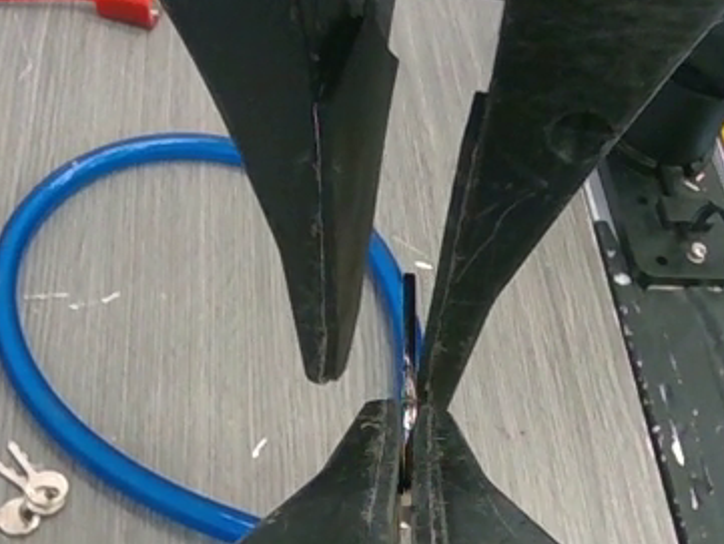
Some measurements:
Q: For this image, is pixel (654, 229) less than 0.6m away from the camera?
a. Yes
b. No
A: a.
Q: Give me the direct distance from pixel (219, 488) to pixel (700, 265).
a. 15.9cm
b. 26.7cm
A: b.
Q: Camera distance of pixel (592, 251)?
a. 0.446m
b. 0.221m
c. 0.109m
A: a.
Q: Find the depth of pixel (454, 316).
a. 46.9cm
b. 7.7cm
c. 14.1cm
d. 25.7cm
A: c.
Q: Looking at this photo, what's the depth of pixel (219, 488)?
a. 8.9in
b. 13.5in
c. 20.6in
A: b.
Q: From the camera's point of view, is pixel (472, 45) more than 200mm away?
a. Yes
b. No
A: a.
